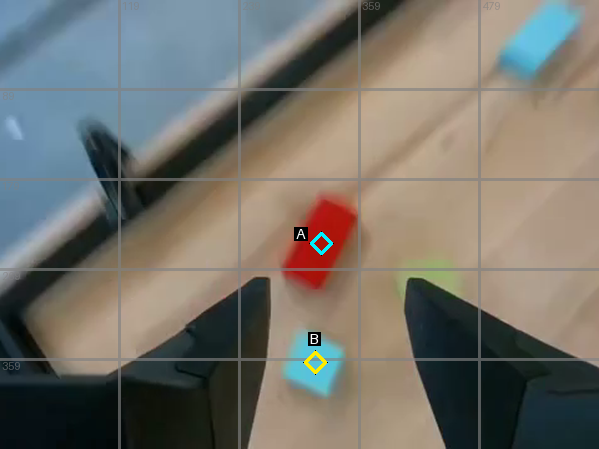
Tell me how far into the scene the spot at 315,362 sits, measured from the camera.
That's 9.6 in.

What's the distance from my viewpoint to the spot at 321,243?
About 10.3 in.

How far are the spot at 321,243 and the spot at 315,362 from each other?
Roughly 2.9 in.

